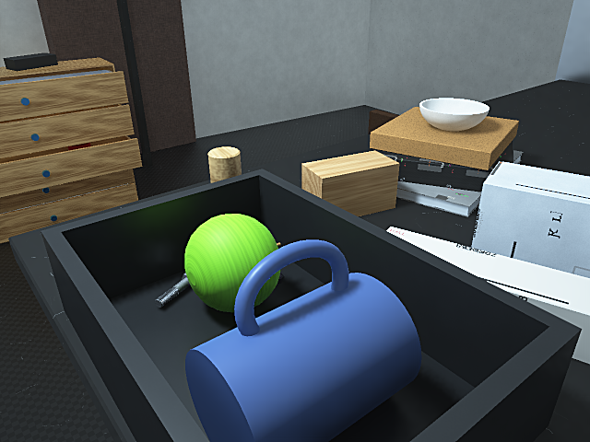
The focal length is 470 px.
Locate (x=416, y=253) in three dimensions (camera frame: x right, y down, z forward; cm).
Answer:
(8.2, 2.2, 32.0)

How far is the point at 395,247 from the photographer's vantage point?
329 millimetres

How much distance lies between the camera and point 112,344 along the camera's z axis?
24.5cm

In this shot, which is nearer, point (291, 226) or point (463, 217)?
point (291, 226)

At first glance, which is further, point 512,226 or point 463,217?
point 463,217

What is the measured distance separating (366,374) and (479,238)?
0.249 meters

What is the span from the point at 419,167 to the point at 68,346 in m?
0.416

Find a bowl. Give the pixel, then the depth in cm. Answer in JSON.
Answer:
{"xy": [453, 108], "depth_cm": 64.0}

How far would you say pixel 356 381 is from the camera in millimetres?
244

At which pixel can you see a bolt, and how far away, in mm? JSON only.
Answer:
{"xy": [172, 292], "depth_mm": 390}

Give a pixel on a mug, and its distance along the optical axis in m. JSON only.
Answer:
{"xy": [303, 356], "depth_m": 0.236}

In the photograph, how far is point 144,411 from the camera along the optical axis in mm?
228

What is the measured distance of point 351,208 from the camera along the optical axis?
52.4cm

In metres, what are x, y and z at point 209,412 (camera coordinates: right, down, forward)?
(-0.046, 0.103, 0.255)

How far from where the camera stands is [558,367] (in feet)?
0.822

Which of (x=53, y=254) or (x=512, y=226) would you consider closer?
(x=53, y=254)

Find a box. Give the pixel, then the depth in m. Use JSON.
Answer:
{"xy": [443, 143], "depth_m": 0.559}

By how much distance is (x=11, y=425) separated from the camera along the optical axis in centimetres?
118.4

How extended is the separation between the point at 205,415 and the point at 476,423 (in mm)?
143

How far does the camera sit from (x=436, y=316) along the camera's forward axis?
0.318 meters

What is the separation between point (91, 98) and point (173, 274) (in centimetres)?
165.2
